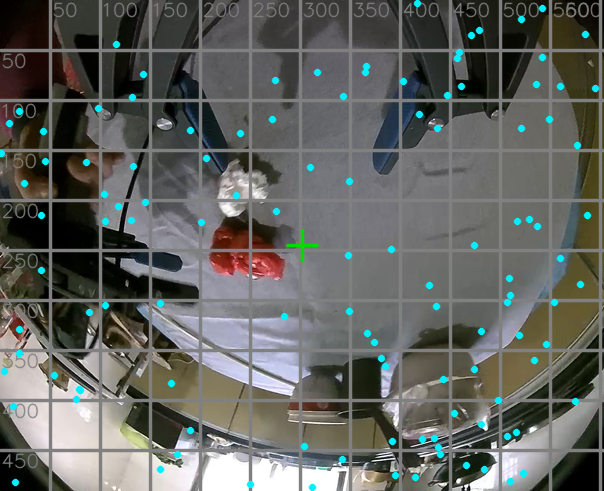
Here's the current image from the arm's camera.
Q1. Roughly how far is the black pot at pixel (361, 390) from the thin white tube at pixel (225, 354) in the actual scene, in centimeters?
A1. Approximately 30.0 centimeters.

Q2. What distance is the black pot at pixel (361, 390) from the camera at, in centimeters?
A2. Approximately 31.6 centimeters.

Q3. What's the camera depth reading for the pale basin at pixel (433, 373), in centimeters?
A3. Approximately 25.2 centimeters.

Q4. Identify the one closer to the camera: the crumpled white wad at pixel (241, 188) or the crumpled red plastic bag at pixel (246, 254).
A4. The crumpled white wad.

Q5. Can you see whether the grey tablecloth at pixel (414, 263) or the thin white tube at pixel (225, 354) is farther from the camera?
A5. The thin white tube.

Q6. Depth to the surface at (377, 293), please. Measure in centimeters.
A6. Approximately 26.9 centimeters.

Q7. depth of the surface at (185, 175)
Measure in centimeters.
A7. Approximately 23.0 centimeters.

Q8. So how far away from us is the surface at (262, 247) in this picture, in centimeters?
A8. Approximately 23.3 centimeters.

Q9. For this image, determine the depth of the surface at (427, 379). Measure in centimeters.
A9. Approximately 24.8 centimeters.

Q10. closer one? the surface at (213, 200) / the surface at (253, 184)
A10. The surface at (253, 184).

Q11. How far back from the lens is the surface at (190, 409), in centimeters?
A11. Approximately 99.6 centimeters.

